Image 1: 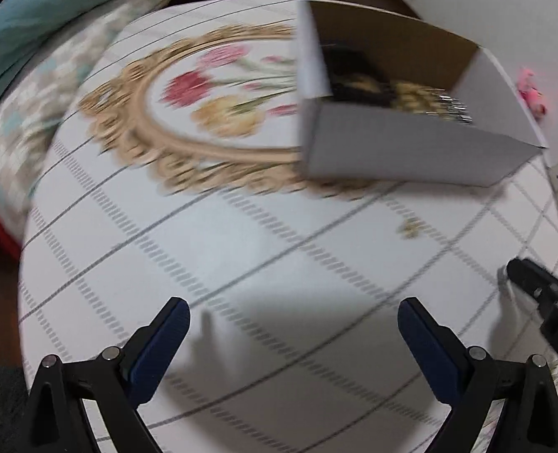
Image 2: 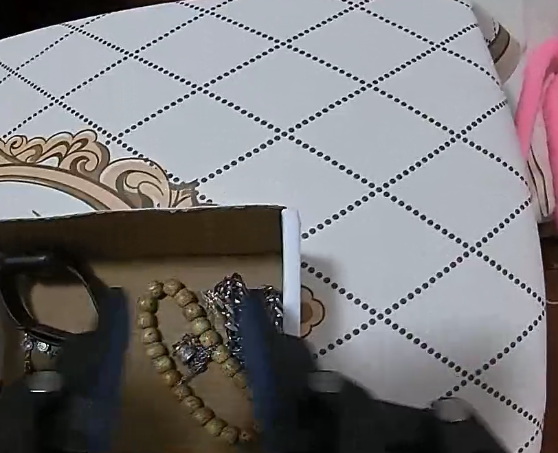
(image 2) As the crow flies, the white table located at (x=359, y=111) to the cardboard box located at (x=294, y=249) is 5in.
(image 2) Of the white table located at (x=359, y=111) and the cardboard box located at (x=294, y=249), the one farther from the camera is the white table.
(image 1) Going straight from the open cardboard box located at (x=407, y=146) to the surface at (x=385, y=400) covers 6in.
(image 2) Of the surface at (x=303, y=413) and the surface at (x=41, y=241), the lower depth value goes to the surface at (x=303, y=413).
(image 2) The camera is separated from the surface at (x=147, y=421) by 8in.
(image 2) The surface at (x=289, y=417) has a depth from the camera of 3in.
